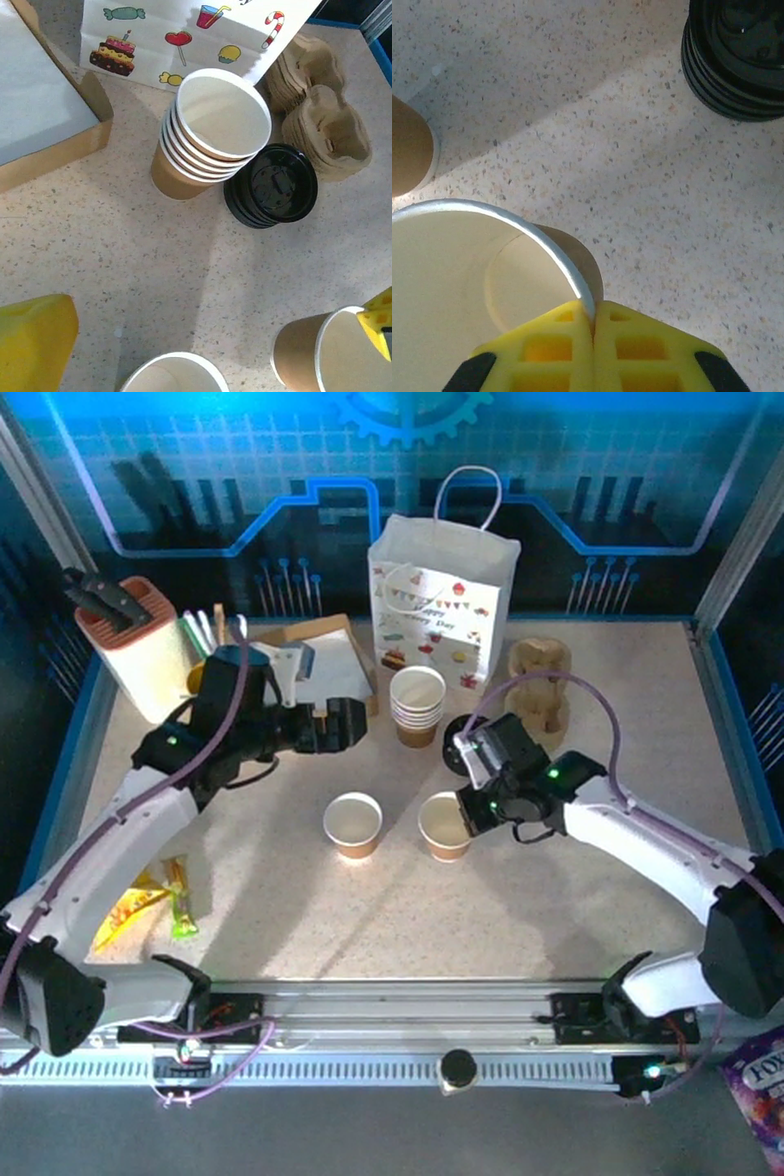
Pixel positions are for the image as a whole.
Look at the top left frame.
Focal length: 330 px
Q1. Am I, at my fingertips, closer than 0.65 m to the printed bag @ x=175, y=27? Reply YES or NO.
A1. YES

